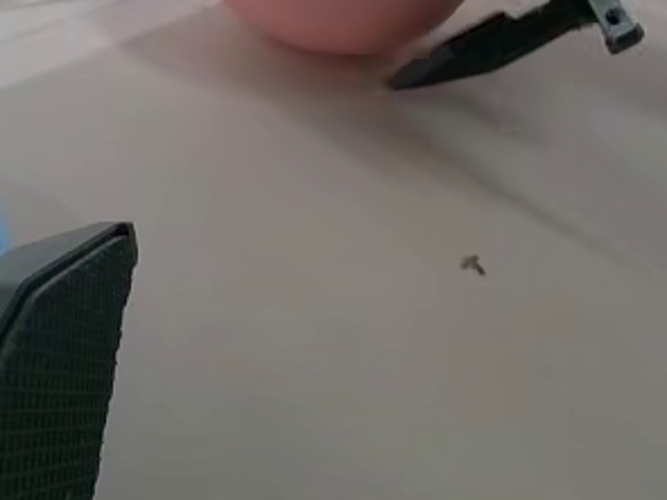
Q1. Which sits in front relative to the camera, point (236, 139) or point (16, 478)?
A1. point (16, 478)

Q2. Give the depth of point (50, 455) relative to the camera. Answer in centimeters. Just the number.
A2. 7.9

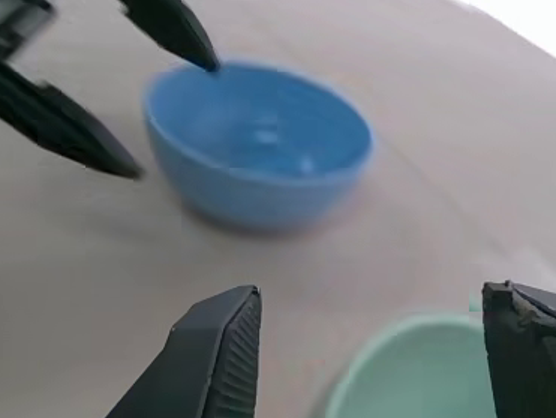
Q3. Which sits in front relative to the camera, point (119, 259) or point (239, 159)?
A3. point (119, 259)

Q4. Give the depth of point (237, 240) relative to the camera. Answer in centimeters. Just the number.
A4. 31.8

